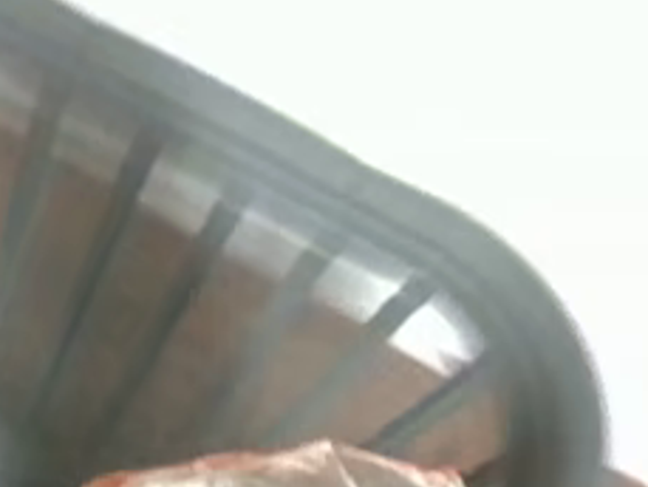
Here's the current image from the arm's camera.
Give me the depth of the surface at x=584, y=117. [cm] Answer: I'd say 49.3 centimetres.
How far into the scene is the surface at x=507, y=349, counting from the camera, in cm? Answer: The camera is 29.4 centimetres from the surface at x=507, y=349.
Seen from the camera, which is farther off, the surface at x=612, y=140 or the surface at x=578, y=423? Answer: The surface at x=612, y=140 is farther.
